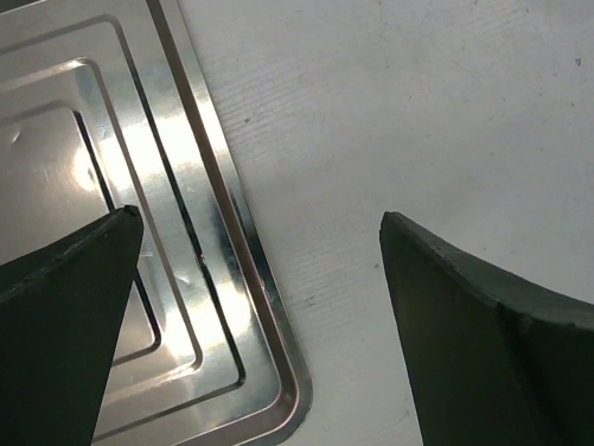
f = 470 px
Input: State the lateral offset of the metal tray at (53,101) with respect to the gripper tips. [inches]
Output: Left 5.6 inches.
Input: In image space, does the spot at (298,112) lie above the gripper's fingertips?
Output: Yes.
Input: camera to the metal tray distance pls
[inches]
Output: Approximately 12.0 inches.
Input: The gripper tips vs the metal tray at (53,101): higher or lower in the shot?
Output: Lower.
